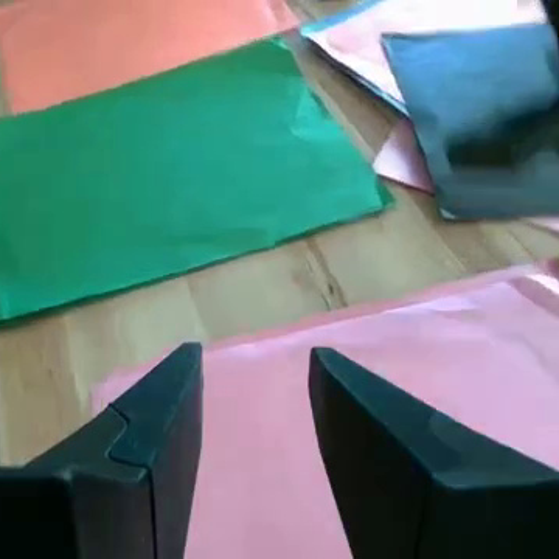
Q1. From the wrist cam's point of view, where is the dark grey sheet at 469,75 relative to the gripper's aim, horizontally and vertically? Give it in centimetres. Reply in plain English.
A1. The planar move that aligns the end effector with the dark grey sheet at 469,75 is 21.2cm right and 7.1cm up.

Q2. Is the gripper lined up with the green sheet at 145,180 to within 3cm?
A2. Nope.

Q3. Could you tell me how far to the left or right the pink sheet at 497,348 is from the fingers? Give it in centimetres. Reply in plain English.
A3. The arm's lateral step to align the jaws with the pink sheet at 497,348 is 16.0cm right.

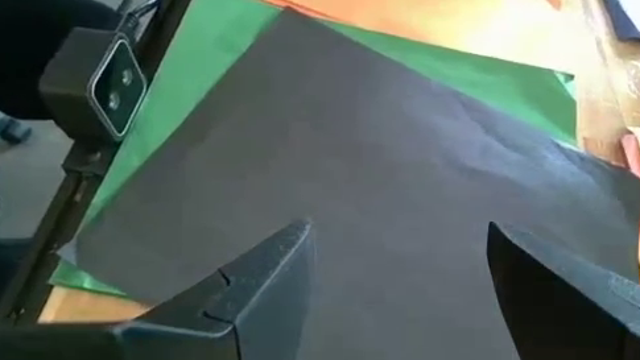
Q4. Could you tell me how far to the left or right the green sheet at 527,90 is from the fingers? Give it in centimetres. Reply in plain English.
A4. The arm's lateral step to align the jaws with the green sheet at 527,90 is 12.2cm right.

